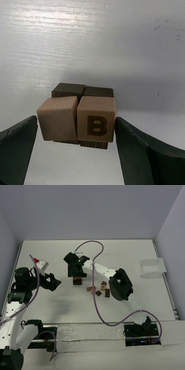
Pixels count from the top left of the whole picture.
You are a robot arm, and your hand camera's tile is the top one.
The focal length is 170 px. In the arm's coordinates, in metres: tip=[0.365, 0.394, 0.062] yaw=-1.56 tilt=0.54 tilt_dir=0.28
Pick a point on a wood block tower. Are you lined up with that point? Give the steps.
Wood block tower: at (77, 110)
Spot straight below the gripper: (75, 120)
Error right in the picture: about 0.004 m
Error up in the picture: about 0.015 m
Picture right, in the arm's axes = (cos(yaw), sin(yaw)) = (cos(-1.56), sin(-1.56)) = (0.011, -1.000)
Picture up, in the arm's axes = (-sin(yaw), cos(yaw)) = (1.000, 0.011)
Move = error right * picture right + error up * picture up = 0.004 * (0.011, -1.000) + 0.015 * (1.000, 0.011) = (0.015, -0.004) m
Target = tip + move = (0.365, 0.394) + (0.015, -0.004) = (0.380, 0.390) m
Distance to move = sqrt(0.015^2 + (-0.004)^2) = 0.016 m
Lined up (within 0.02 m)? 0.016 < 0.02, so yes
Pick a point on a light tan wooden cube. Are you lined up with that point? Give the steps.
Light tan wooden cube: at (57, 118)
Spot straight below the gripper: (75, 120)
Error right in the picture: about -0.013 m
Error up in the picture: about 0.007 m
Picture right, in the arm's axes = (cos(yaw), sin(yaw)) = (cos(-1.56), sin(-1.56)) = (0.011, -1.000)
Picture up, in the arm's axes = (-sin(yaw), cos(yaw)) = (1.000, 0.011)
Move = error right * picture right + error up * picture up = -0.013 * (0.011, -1.000) + 0.007 * (1.000, 0.011) = (0.007, 0.013) m
Target = tip + move = (0.365, 0.394) + (0.007, 0.013) = (0.372, 0.407) m
Distance to move = sqrt(0.007^2 + 0.013^2) = 0.015 m
Lined up (within 0.02 m)? 0.015 < 0.02, so yes
